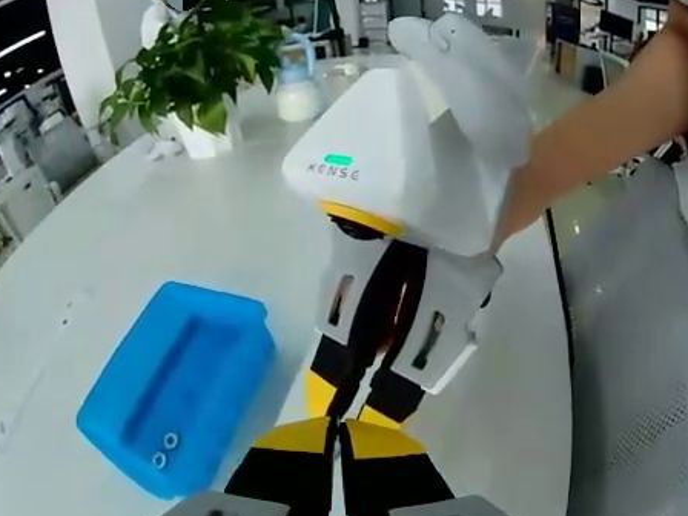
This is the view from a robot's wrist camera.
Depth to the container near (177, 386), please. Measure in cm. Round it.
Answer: 26 cm.
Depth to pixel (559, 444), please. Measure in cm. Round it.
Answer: 18 cm.
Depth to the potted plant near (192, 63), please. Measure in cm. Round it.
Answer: 44 cm.
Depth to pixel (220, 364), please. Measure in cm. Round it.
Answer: 28 cm.
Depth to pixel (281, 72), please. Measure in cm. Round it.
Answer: 63 cm.
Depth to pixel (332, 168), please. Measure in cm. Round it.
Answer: 11 cm.
